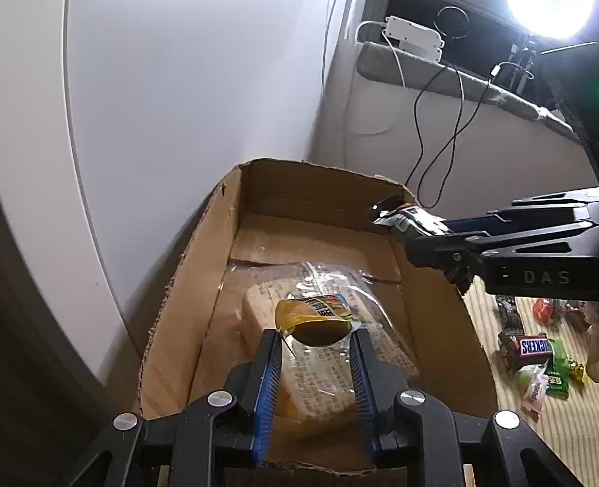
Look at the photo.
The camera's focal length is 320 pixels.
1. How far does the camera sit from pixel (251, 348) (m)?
Depth: 0.187m.
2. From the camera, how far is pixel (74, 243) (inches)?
It's about 4.1in away.
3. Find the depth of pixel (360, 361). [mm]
It's roughly 96mm from the lens.
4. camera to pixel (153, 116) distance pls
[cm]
Around 14.4cm.
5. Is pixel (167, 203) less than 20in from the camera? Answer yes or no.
Yes.
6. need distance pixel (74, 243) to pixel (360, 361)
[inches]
Close to 4.7in.
